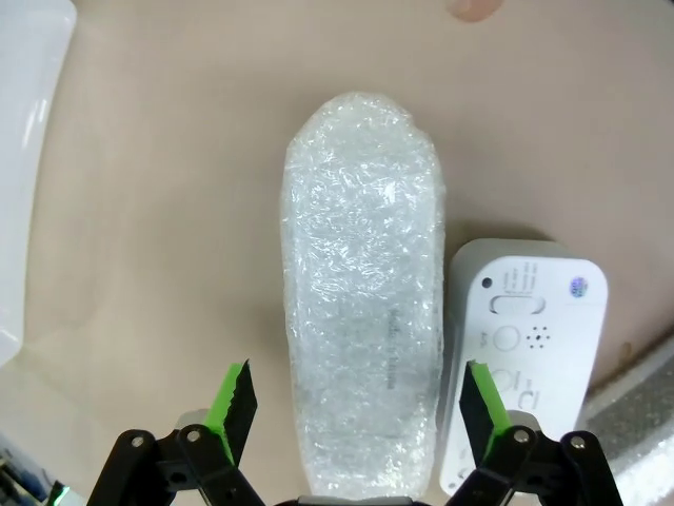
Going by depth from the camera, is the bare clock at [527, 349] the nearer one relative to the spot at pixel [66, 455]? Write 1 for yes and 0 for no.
1
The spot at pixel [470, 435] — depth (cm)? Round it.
12 cm
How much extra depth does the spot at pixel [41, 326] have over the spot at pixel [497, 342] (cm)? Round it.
9 cm
